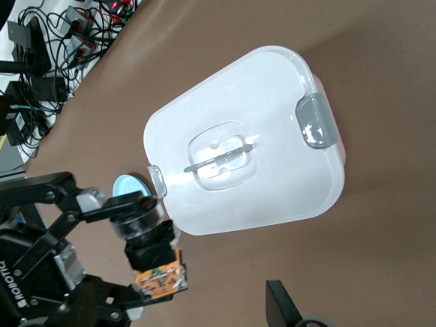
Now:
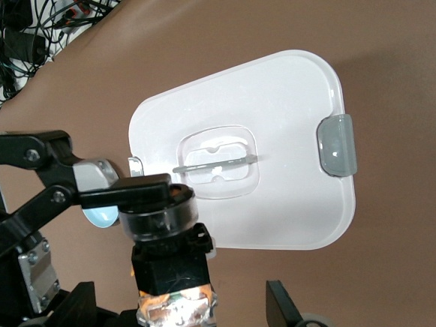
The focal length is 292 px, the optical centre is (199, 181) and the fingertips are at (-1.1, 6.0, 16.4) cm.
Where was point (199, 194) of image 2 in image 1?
[211, 187]
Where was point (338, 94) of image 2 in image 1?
[307, 77]
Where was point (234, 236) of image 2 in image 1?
[245, 218]
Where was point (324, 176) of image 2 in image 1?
[310, 150]
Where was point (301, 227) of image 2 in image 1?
[299, 199]
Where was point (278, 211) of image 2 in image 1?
[277, 189]
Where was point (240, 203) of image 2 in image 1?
[245, 188]
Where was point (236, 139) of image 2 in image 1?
[232, 133]
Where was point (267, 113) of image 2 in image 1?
[252, 105]
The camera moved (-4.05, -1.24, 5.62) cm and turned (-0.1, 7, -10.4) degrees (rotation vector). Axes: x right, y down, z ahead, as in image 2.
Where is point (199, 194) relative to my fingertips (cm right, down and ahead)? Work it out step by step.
Match in image 1: (211, 187)
Lens distortion: small
With the camera's turn undone = (211, 187) rotated by (0.1, -7, 10.4) degrees = (174, 185)
Parallax in x = 174 − 199 = -25 px
Pixels from centre = 174 − 199 = -25 px
Depth = (focal length × move right − pixels from centre × move ahead) ÷ parallax = (292 × (-4.05) − (-25) × 5.62) ÷ (-25) = (-1182.6 − (-140.5)) ÷ (-25) = -1042.1 ÷ (-25) = 41.7 cm
Right of the camera = (x − centre x) × depth ÷ focal length = (199 − 199) × 41.7 ÷ 292 = 0.0 cm
Down from the camera = (y − centre y) × depth ÷ focal length = (194 − 181) × 41.7 ÷ 292 = 1.9 cm
From the fingertips = (right, down, depth) − fingertips = (0.0, 1.9, 41.7) − (-1.1, 6.0, 16.4) = (1.1, -4.1, 25.3) cm
Between the fingers? no
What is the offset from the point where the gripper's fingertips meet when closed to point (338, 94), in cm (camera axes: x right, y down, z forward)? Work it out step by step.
Match in image 1: (307, 77)
Lens distortion: small
With the camera's turn undone = (307, 77) rotated by (0.1, -7, 10.4) degrees = (284, 98)
Parallax in x = 284 − 338 = -54 px
Pixels from centre = 284 − 199 = 85 px
Depth = (focal length × move right − pixels from centre × move ahead) ÷ parallax = (292 × (-4.05) − 85 × 5.62) ÷ (-54) = (-1182.6 − 477.7) ÷ (-54) = -1660.3 ÷ (-54) = 30.7 cm
Right of the camera = (x − centre x) × depth ÷ focal length = (338 − 199) × 30.7 ÷ 292 = 14.6 cm
Down from the camera = (y − centre y) × depth ÷ focal length = (94 − 181) × 30.7 ÷ 292 = -9.1 cm
From the fingertips = (right, down, depth) − fingertips = (14.6, -9.1, 30.7) − (-1.1, 6.0, 16.4) = (15.7, -15.1, 14.3) cm
Between the fingers? no
